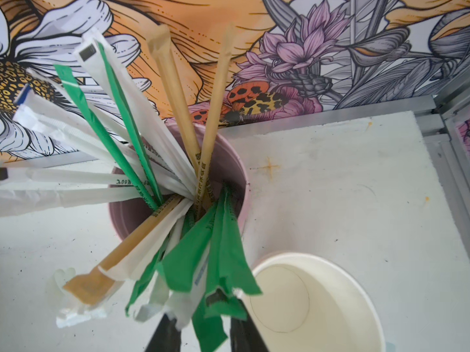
The pink cup at pixel (123, 214) stays put; to reach it, must the green straw at pixel (65, 72) move farther from the camera or closer to it? farther
Gripper needs to line up with the green straw at pixel (65, 72). Right or left? left
Should the robot shift its gripper right or left to close the space between the gripper and the pink cup at pixel (123, 214)? left
If the pink cup at pixel (123, 214) is your reference, is the green straw at pixel (65, 72) up or down in this image? up
